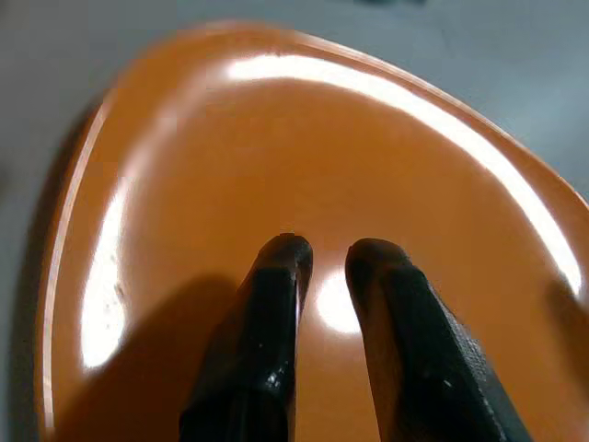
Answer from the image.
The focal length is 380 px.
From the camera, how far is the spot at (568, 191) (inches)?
Close to 8.5in.
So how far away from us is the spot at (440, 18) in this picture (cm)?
I'd estimate 23.9cm.
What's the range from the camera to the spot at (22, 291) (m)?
Approximately 0.081m.
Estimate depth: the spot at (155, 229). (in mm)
Somewhere near 107mm.
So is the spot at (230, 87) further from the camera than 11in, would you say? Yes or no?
no
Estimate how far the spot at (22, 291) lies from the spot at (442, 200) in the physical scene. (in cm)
Around 16.9cm.
